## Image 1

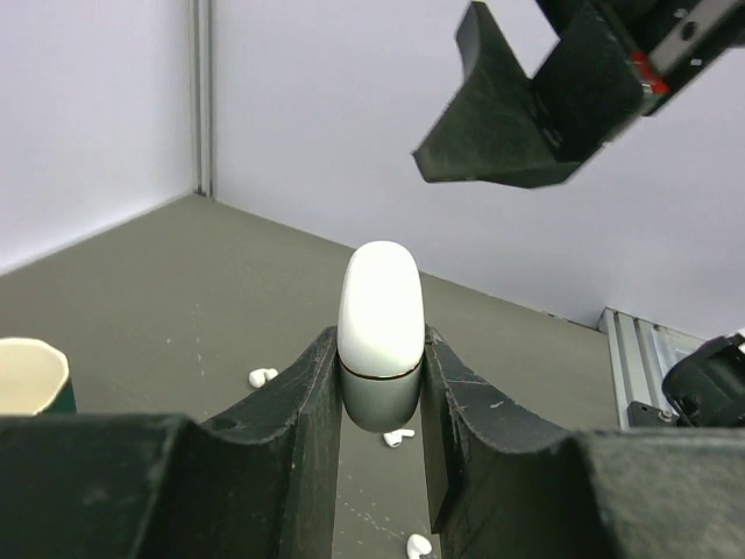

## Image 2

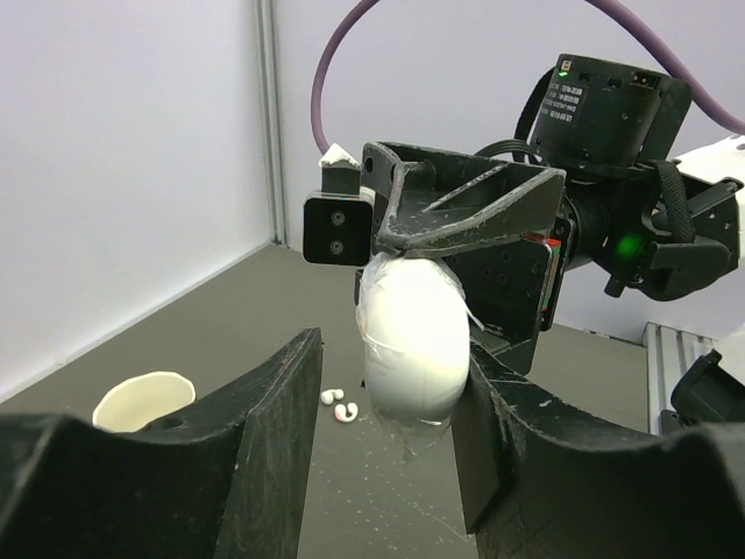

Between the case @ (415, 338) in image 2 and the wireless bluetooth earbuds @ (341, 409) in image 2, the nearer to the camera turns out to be the case.
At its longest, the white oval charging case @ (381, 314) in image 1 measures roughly 5.2 centimeters.
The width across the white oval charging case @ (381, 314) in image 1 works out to 2.2 centimeters.
